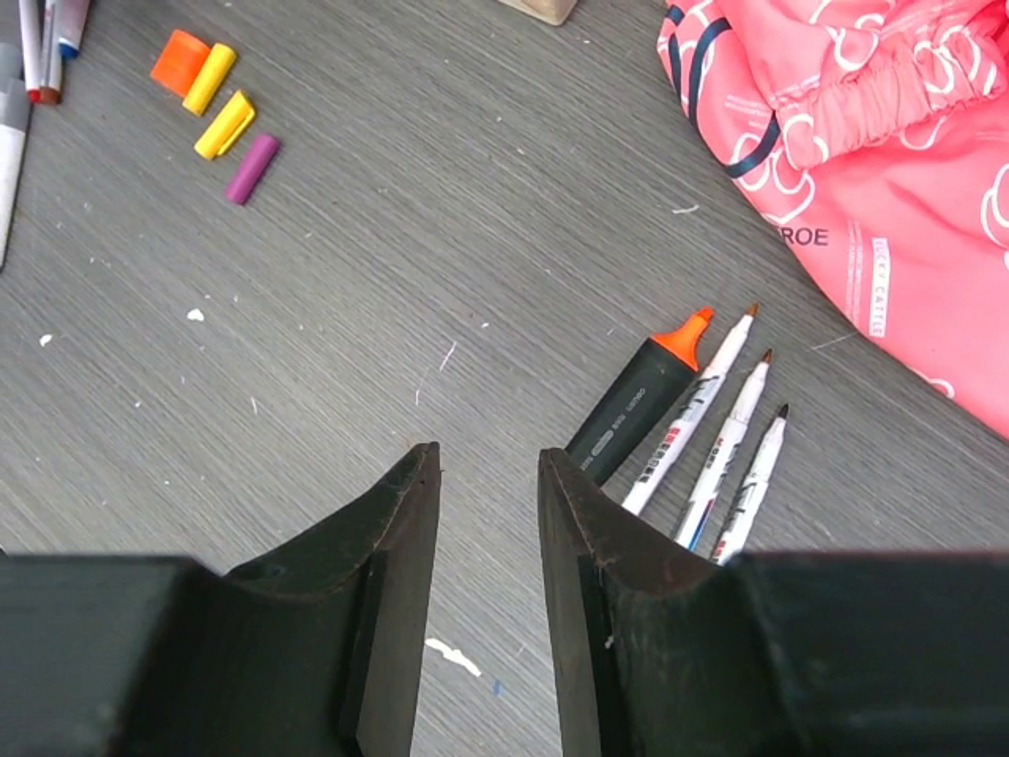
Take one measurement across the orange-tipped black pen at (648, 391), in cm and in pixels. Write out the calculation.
True size ≈ 2.6 cm
Opposite edges: (622, 370), (667, 407)
Apparent size = √((667 − 622)² + (407 − 370)²) = 58 px
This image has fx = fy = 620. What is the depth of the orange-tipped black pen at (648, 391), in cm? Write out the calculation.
Distance from the camera = focal length × true size / apparent size = 620 × 2.6 / 58 = 27.8 cm
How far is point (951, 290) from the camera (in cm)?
23.4
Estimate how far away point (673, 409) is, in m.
0.292
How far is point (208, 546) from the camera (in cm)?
34.1
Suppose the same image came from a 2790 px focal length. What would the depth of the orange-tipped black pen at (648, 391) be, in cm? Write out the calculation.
Distance from the camera = focal length × true size / apparent size = 2790 × 2.6 / 58 = 125.1 cm
